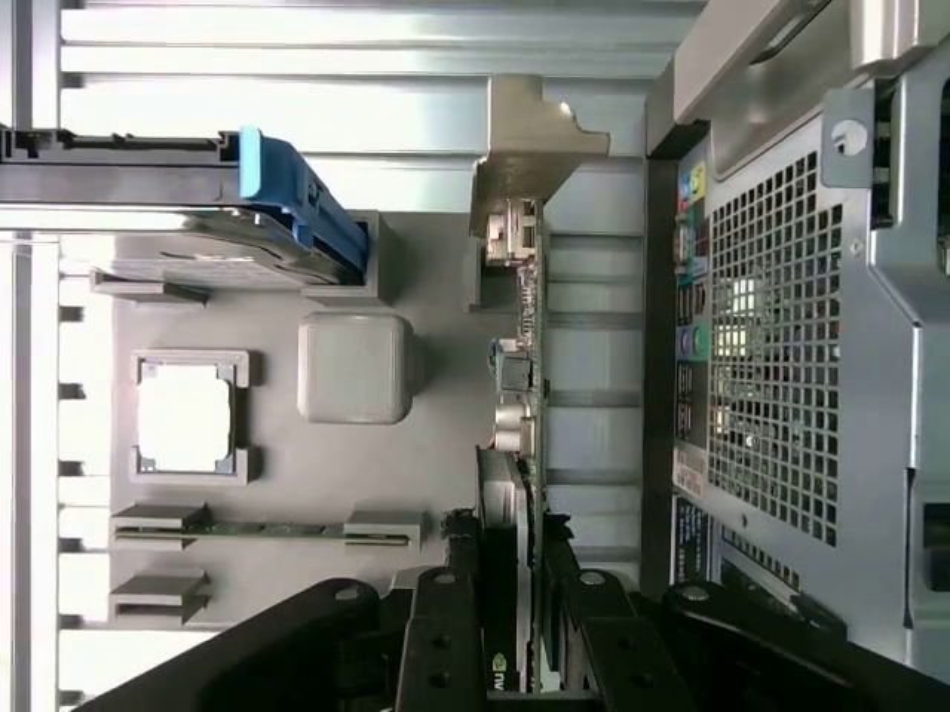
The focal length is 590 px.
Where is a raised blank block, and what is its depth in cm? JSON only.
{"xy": [356, 368], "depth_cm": 15.0}
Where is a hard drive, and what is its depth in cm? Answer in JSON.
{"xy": [223, 215], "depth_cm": 14.4}
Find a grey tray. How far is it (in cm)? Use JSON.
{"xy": [431, 445], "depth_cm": 29.0}
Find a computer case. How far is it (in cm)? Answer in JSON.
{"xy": [787, 341], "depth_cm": 18.2}
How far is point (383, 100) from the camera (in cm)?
29.4
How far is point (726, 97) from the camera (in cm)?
21.9
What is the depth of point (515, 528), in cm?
13.6
